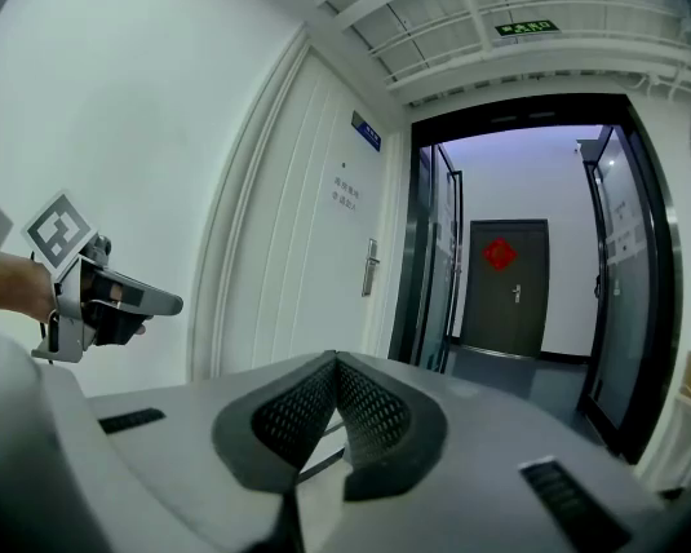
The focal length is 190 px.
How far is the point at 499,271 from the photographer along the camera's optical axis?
2.943m

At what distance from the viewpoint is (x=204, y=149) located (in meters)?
0.418

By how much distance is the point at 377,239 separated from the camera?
1.169 meters

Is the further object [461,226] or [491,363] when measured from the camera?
[491,363]

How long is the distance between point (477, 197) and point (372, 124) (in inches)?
131.87

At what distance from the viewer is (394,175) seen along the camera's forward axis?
1.204 m

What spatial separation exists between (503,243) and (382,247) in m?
3.156

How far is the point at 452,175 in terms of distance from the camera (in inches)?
73.18

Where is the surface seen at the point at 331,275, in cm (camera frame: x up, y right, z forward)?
(0.3, -6.5, 89.5)

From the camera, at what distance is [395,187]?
1.204 metres

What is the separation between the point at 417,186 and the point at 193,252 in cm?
148.5

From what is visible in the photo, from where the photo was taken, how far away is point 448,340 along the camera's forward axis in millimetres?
1824

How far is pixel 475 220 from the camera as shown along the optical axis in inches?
129.17

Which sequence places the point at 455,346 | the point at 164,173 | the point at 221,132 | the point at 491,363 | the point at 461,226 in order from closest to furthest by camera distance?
the point at 164,173, the point at 221,132, the point at 461,226, the point at 491,363, the point at 455,346

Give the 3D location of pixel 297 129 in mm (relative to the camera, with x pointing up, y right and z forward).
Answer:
(608, -196, 669)

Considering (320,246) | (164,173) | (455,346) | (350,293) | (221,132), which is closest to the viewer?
(164,173)

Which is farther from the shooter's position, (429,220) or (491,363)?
(491,363)

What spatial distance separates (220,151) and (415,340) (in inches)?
56.70

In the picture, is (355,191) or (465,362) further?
(465,362)

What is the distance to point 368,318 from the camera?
1.162 m

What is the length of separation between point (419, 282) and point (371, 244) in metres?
0.483

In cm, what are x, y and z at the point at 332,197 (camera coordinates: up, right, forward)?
(36.9, -5.9, 85.8)

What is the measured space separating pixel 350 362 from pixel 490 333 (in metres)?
3.851
